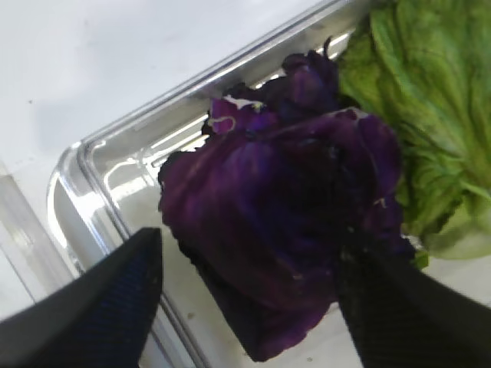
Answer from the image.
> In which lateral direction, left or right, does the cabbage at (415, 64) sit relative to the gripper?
right
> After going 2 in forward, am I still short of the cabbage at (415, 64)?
Yep
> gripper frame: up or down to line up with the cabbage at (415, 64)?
Up
